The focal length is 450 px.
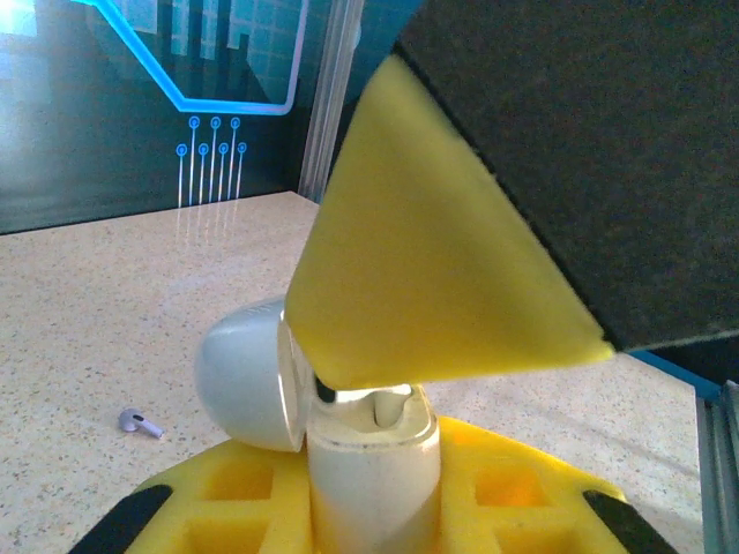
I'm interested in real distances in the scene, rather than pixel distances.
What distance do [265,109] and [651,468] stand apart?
0.697m

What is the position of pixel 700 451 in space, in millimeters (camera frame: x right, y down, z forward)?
(343, 182, 460)

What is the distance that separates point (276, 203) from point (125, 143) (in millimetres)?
263

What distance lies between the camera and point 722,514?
0.401m

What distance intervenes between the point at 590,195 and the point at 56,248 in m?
0.584

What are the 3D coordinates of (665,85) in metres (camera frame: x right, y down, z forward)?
(0.025, -0.016, 0.037)

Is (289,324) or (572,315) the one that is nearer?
(572,315)

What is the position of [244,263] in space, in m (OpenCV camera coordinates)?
(-0.158, -0.016, 0.567)

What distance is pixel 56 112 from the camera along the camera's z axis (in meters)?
0.489

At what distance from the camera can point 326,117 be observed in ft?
2.665

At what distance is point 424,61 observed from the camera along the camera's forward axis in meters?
0.041

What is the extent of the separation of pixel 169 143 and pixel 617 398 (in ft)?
2.124

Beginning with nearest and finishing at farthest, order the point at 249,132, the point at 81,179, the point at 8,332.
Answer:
the point at 8,332 < the point at 81,179 < the point at 249,132

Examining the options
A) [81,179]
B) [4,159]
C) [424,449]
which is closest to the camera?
[424,449]

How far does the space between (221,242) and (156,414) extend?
0.310m

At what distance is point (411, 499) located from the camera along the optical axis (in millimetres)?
60

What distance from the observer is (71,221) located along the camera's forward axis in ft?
1.804

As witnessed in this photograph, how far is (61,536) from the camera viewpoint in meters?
0.246

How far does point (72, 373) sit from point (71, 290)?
0.408ft

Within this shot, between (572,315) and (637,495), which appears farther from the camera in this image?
(637,495)

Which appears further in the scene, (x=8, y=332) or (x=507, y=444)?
(x=8, y=332)

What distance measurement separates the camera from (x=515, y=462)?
0.068 metres

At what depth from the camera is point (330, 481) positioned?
6.1cm
